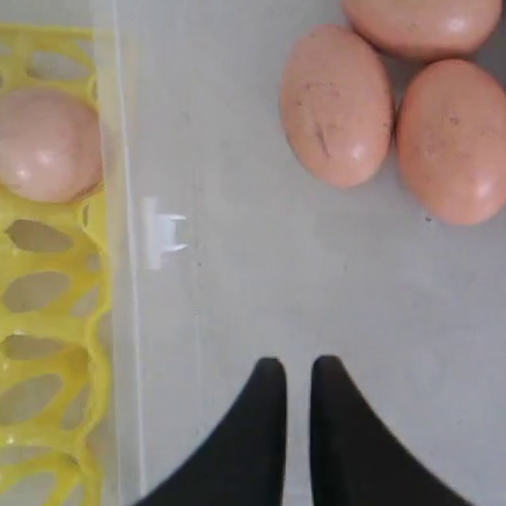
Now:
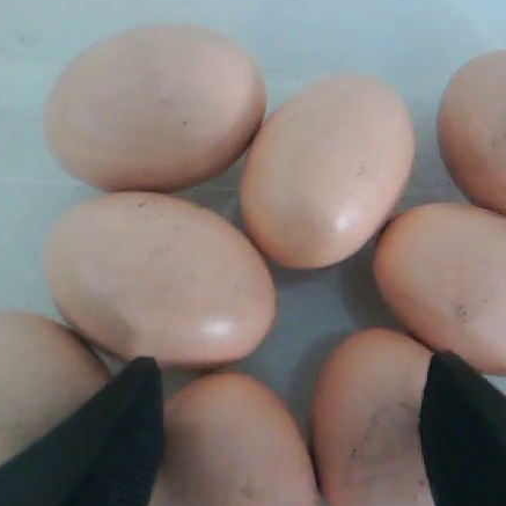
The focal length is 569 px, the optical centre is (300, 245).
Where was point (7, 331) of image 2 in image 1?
[334, 55]
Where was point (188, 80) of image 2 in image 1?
out of view
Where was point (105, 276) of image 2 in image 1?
[388, 12]
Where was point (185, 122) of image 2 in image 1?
out of view
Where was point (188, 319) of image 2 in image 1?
[441, 33]
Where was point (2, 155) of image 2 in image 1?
out of view
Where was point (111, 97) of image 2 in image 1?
out of view
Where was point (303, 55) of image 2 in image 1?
out of view
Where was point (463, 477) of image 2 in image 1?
on the gripper
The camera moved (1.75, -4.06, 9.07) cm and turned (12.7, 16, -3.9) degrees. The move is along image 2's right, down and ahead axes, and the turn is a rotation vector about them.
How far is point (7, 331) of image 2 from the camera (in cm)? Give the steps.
Match in image 1: (334, 55)
Lens distortion: small
With the camera's turn undone = (334, 55) rotated by (-12.7, -16, 3.9) degrees = (183, 183)
Parallax in x = 183 − 7 = 176 px
Pixels from centre = 183 − 300 = -117 px
Depth = (focal length × move right − pixels from centre × move ahead) / parallax = (569 × 1.75 − (-117) × 9.07) / 176 = (995.75 − (-1061.19)) / 176 = 2056.94 / 176 = 11.7 cm
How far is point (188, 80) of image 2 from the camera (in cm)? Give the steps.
Match in image 1: out of view, so can't triangulate
Depth ≈ 13.1 cm
